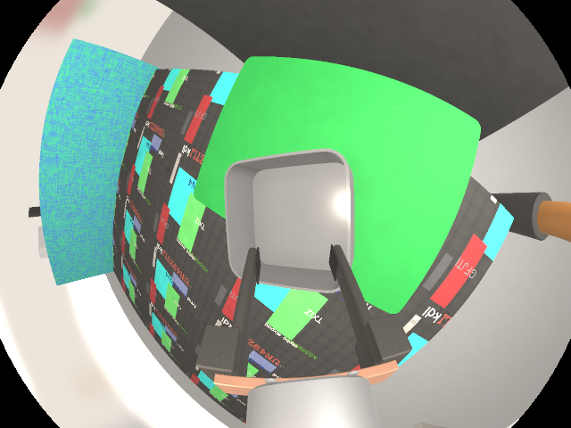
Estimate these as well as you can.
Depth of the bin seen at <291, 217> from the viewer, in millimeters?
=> 336 millimeters
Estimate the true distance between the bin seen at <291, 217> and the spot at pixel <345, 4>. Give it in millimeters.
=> 533 millimeters
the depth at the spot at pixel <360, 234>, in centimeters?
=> 29.3 centimeters
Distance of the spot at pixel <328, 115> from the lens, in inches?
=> 11.7 inches
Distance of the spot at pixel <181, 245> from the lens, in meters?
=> 0.480 meters
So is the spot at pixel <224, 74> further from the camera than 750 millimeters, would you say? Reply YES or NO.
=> NO
